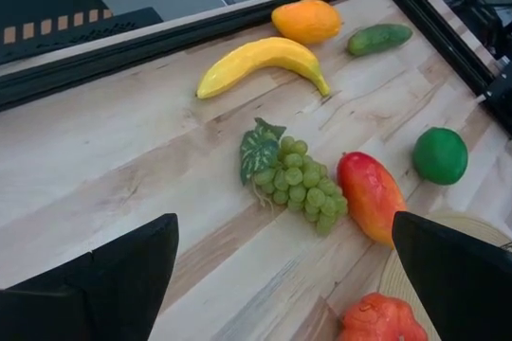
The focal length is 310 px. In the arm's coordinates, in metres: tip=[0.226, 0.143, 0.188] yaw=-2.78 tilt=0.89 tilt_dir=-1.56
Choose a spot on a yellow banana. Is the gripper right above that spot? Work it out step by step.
Yellow banana: pixel (275, 51)
Spot straight below the gripper: (182, 288)
Gap right in the picture ≈ 0.080 m
Gap up in the picture ≈ 0.284 m
Picture right, in the arm's axes = (cos(yaw), sin(yaw)) = (cos(-2.78), sin(-2.78)) = (-0.935, -0.354)
Picture up, in the arm's axes = (-sin(yaw), cos(yaw)) = (0.354, -0.935)
Move = gap right × picture right + gap up × picture up = 0.080 × (-0.935, -0.354) + 0.284 × (0.354, -0.935) = (0.026, -0.294) m
Target = tip + move = (0.226, 0.143) + (0.026, -0.294) = (0.252, -0.151) m
Length of the move = √(0.026² + (-0.294)²) = 0.295 m
Lined up (within 0.02 m)? 0.295 ≥ 0.02, so no
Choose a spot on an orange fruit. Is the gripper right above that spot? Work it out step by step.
Orange fruit: pixel (306, 19)
Spot straight below the gripper: (182, 288)
Gap right in the picture ≈ 0.123 m
Gap up in the picture ≈ 0.352 m
Picture right, in the arm's axes = (cos(yaw), sin(yaw)) = (cos(-2.78), sin(-2.78)) = (-0.935, -0.354)
Picture up, in the arm's axes = (-sin(yaw), cos(yaw)) = (0.354, -0.935)
Move = gap right × picture right + gap up × picture up = 0.123 × (-0.935, -0.354) + 0.352 × (0.354, -0.935) = (0.010, -0.373) m
Target = tip + move = (0.226, 0.143) + (0.010, -0.373) = (0.236, -0.230) m
Length of the move = √(0.010² + (-0.373)²) = 0.373 m
Lined up (within 0.02 m)? 0.373 ≥ 0.02, so no
